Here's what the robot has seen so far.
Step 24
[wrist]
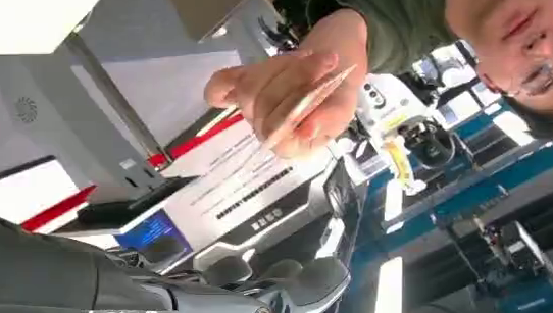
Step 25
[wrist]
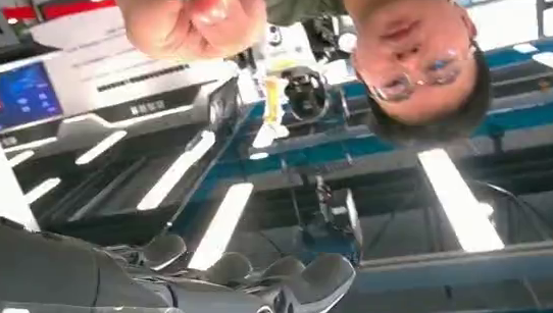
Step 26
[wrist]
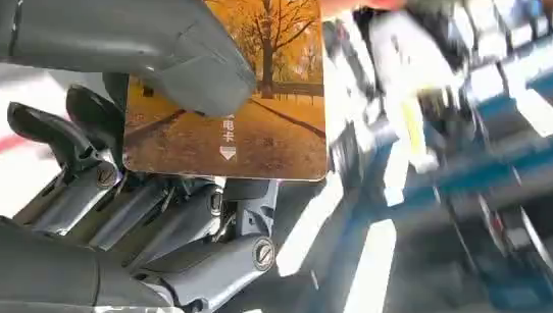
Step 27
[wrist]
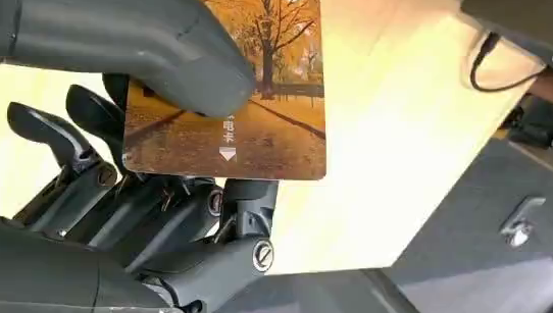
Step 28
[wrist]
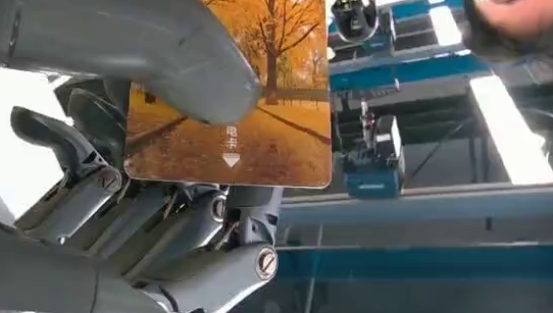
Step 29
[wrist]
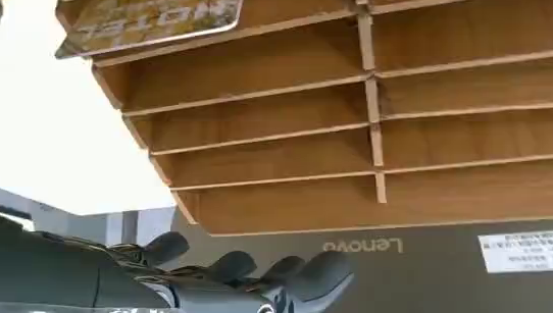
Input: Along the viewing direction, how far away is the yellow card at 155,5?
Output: 0.13 meters
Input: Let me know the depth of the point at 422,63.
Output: 0.16 meters
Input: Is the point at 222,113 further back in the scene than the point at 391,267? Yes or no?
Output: no
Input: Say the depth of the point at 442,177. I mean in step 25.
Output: 3.23 meters
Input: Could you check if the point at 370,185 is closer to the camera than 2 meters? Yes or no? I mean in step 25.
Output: no
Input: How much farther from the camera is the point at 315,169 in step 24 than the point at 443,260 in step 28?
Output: 6.44 meters
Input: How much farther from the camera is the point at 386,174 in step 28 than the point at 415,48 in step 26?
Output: 0.37 meters
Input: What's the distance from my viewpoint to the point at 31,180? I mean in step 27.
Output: 0.28 meters
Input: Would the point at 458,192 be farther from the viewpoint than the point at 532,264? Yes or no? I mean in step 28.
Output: yes
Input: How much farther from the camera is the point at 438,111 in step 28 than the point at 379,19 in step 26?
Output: 1.73 meters
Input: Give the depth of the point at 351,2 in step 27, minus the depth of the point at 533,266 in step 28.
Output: -1.60 meters
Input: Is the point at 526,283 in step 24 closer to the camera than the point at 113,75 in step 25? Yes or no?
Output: yes
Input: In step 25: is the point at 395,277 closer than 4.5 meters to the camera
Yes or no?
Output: yes
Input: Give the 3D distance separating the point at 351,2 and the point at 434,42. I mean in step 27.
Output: 0.11 meters
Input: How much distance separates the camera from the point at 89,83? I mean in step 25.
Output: 8.40 meters
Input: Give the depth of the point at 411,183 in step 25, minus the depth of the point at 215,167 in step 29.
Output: 3.41 meters
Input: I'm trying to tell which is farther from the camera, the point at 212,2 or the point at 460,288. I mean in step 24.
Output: the point at 460,288
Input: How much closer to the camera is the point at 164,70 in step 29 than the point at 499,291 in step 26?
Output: 1.78 meters
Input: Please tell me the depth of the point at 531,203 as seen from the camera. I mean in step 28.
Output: 2.21 meters
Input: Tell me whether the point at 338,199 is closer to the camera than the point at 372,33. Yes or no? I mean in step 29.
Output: no
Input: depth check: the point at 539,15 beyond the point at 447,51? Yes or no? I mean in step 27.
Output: no
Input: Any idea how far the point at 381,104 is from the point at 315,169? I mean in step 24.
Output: 6.48 meters
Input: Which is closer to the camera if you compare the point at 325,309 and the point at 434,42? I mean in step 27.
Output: the point at 434,42
